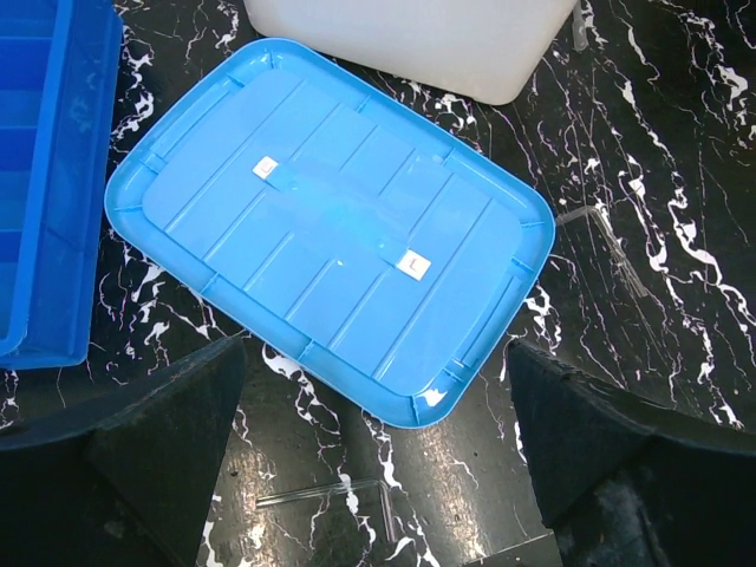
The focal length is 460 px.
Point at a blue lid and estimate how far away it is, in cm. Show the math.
Location: (371, 247)
Edge pixels: (167, 112), (501, 334)
Span in the image = sqrt((501 - 167)^2 + (334 - 112)^2) = 401 px
Actual span ≈ 34.2 cm
Depth = focal length * actual span / span in the image = 460 * 34.2 / 401 = 39.2 cm
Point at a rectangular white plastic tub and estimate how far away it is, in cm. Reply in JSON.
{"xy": [478, 50], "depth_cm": 38.6}
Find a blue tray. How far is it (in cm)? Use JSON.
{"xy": [59, 44], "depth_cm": 33.6}
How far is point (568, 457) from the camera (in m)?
0.10
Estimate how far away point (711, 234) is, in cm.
42.9
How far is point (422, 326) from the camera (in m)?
0.37
